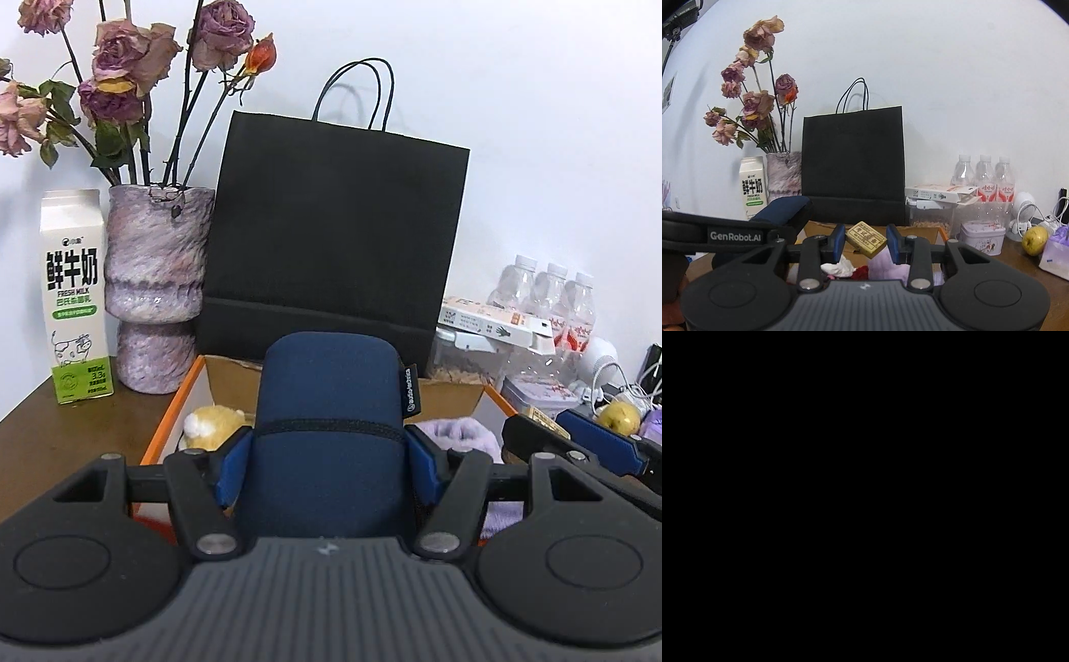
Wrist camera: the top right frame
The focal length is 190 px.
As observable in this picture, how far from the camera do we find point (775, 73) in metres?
0.554

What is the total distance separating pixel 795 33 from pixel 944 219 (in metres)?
0.802

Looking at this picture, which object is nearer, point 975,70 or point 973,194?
point 973,194

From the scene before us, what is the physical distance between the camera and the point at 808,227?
1.425ft

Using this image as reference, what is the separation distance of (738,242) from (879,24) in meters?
0.666

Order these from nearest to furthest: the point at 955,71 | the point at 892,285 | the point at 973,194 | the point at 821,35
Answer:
1. the point at 892,285
2. the point at 973,194
3. the point at 955,71
4. the point at 821,35

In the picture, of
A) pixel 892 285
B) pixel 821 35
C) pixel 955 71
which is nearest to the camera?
pixel 892 285

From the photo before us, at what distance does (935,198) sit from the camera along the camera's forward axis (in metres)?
0.374

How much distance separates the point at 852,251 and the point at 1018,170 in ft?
1.680

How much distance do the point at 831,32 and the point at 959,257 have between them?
0.711 metres

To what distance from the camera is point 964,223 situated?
40.7 centimetres

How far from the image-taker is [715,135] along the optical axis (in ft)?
1.172

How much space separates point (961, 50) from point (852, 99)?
0.372 metres

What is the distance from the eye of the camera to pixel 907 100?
18.69 inches

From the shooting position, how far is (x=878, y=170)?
0.401 metres

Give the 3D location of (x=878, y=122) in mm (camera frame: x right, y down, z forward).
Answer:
(27, -129, 387)

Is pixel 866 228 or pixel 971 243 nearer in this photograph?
pixel 866 228

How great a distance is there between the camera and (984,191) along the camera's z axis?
0.408m

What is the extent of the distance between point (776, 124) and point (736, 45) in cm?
62.4

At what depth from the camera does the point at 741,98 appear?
60.2cm

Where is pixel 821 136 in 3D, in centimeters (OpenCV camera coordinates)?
(-10.5, -11.1, 43.2)

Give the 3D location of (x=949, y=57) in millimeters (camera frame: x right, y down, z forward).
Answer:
(241, -368, 422)
